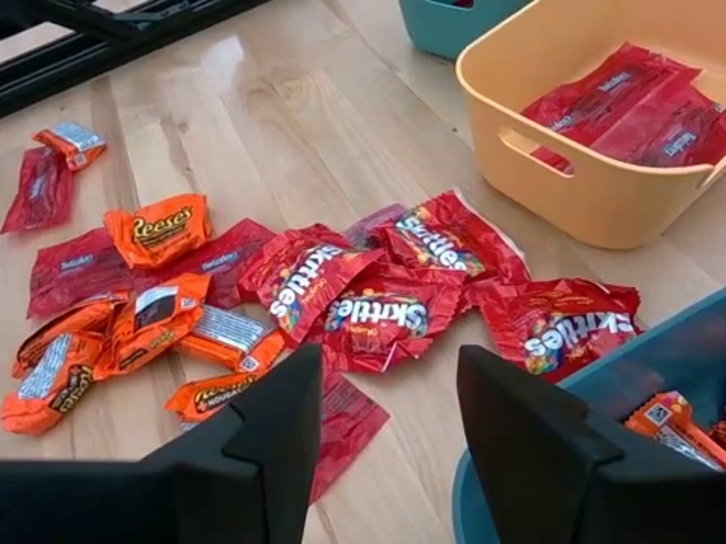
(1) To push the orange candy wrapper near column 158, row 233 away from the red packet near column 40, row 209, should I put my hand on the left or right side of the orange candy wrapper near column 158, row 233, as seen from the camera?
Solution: left
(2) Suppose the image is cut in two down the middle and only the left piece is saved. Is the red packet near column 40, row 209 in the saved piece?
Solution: yes
